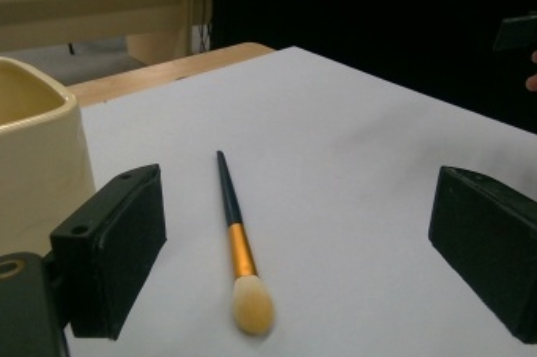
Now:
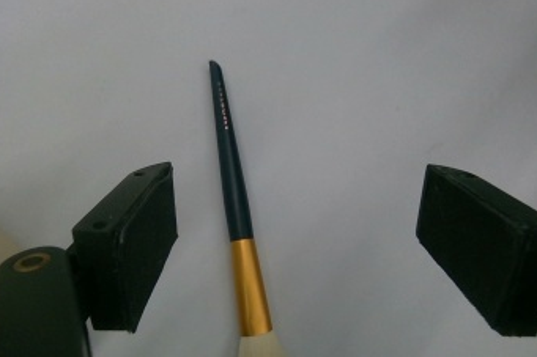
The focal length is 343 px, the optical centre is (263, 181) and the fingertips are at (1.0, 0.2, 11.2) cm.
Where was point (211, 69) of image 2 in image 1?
[218, 152]
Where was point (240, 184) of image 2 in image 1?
[232, 194]
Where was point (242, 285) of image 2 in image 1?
[234, 249]
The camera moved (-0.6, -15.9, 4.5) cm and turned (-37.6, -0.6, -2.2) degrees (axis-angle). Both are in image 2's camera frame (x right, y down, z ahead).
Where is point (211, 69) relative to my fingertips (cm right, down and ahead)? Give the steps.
In image 1: (218, 152)
Lens distortion: small
Without the rotation = (218, 152) rotated by (37.6, 0.6, 2.2) degrees = (214, -135)
Parallax in y = -135 - 69 = -204 px
Pixels from centre = -135 - 181 = -316 px
Depth = (focal length * move down - pixels from centre * move ahead) / parallax = (343 * (-15.9) - (-316) * 4.5) / (-204) = (-5453.7 - (-1422)) / (-204) = -4031.7 / (-204) = 19.8 cm
Right of the camera = (x - centre x) * depth / focal length = (211 - 263) * 19.8 / 343 = -3.0 cm
Down from the camera = (y - centre y) * depth / focal length = (69 - 181) * 19.8 / 343 = -6.5 cm
Offset = (right, down, depth) - fingertips = (-3.0, -6.5, 19.8) - (1.0, 0.2, 11.2) = (-4.0, -6.7, 8.6) cm
If I closed now, would that point be between the fingertips? no
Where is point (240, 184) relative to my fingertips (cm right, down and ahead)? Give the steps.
In image 1: (232, 194)
Lens distortion: small
Without the rotation = (232, 194) rotated by (37.6, 0.6, 2.2) degrees = (234, -64)
Parallax in y = -64 - 184 = -248 px
Pixels from centre = -64 - 181 = -245 px
Depth = (focal length * move down - pixels from centre * move ahead) / parallax = (343 * (-15.9) - (-245) * 4.5) / (-248) = (-5453.7 - (-1102.5)) / (-248) = -4351.2 / (-248) = 17.5 cm
Right of the camera = (x - centre x) * depth / focal length = (240 - 263) * 17.5 / 343 = -1.2 cm
Down from the camera = (y - centre y) * depth / focal length = (184 - 181) * 17.5 / 343 = 0.2 cm
Offset = (right, down, depth) - fingertips = (-1.2, 0.2, 17.5) - (1.0, 0.2, 11.2) = (-2.2, 0.0, 6.3) cm
If I closed now, would that point be between the fingertips? no
